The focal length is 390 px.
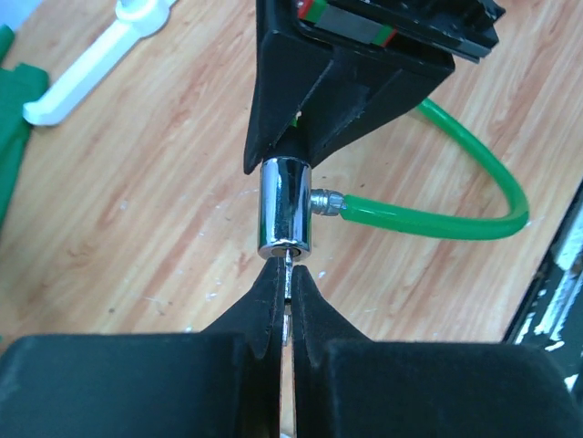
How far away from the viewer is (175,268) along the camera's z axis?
360 millimetres

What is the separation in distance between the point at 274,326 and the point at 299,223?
2.77 inches

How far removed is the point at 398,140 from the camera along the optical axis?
35.2cm

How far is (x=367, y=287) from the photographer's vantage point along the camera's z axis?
0.313 metres

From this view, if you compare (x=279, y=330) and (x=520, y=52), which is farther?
(x=520, y=52)

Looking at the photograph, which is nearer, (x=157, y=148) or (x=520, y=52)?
(x=520, y=52)

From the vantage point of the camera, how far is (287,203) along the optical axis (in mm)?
154

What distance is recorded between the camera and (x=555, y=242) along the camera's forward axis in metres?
0.292

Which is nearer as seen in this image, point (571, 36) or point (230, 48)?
point (571, 36)

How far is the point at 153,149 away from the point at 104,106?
3.99 inches

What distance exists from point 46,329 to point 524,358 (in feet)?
1.422

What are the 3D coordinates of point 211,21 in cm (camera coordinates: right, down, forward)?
(-9.5, -23.3, 46.5)

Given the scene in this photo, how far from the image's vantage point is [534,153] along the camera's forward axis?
1.044 ft

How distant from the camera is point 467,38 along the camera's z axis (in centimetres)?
12.5

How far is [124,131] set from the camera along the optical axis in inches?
17.19

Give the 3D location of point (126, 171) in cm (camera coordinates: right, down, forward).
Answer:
(-17.5, -5.1, 41.6)

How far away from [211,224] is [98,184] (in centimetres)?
14.7

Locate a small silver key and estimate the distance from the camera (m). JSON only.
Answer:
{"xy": [289, 274], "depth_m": 0.127}
